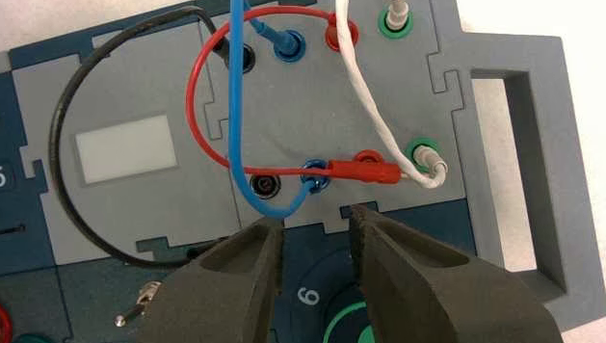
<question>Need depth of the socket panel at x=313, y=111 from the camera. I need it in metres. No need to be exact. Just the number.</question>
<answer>0.18</answer>
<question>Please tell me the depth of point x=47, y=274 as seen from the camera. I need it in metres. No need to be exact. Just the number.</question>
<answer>0.21</answer>
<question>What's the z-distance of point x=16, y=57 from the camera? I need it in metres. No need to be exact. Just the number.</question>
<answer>0.20</answer>
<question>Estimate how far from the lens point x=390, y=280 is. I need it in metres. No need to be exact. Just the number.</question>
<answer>0.11</answer>
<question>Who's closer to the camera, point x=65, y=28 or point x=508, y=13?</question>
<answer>point x=508, y=13</answer>
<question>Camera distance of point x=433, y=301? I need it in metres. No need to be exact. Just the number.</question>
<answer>0.08</answer>
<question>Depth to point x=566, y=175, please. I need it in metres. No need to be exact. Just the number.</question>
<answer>0.17</answer>
